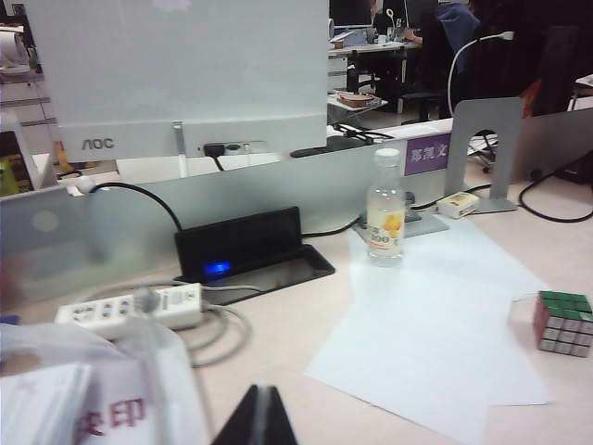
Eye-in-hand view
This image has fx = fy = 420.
**Out of pixel x=574, y=420 and pixel x=485, y=231, which one is the farther away?**
Pixel x=485, y=231.

**From the camera, how far is pixel x=161, y=249?**
755 millimetres.

**What distance separates pixel x=222, y=108 from pixel x=485, y=231?**
593 millimetres.

**Distance between pixel x=528, y=179 and pixel x=359, y=56 please**
3826 millimetres.

**how far apart pixel x=309, y=123 and pixel x=161, y=249**
407 millimetres.

**Is pixel x=222, y=108 farther from the camera than pixel x=359, y=56, or is it the other way around?**
Pixel x=359, y=56.

